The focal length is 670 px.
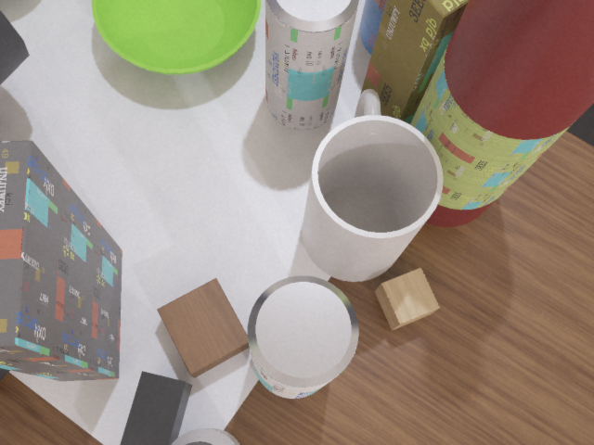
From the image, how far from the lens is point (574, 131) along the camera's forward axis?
105.4cm

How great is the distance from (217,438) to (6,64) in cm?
25.6

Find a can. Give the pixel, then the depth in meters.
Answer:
(301, 336), 0.311 meters

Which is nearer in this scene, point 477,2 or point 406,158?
point 477,2

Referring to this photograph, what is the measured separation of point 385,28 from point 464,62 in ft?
0.277

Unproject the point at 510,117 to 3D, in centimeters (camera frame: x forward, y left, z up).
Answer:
(31.0, -10.0, 4.9)

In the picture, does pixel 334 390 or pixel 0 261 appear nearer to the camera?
pixel 0 261

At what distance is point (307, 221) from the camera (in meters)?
0.415

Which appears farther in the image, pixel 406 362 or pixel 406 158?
pixel 406 362

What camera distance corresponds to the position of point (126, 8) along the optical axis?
0.500 metres

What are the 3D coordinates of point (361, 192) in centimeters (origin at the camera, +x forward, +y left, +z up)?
(47.2, -4.6, 2.1)

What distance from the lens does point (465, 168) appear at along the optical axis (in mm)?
373

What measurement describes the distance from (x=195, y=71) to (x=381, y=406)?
10.22 inches

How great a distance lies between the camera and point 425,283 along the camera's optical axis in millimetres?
430

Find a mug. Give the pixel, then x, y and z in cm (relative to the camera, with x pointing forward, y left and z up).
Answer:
(368, 193), at (47.2, -5.1, 2.1)

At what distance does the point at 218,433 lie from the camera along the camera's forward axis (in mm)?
361

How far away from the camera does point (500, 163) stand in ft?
1.172

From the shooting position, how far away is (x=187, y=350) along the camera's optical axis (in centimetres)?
41.2

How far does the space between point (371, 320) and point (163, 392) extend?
0.476ft

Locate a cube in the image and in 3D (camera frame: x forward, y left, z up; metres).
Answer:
[406,298], at (0.426, -0.070, -0.049)

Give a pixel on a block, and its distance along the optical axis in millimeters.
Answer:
(204, 327), 417 millimeters
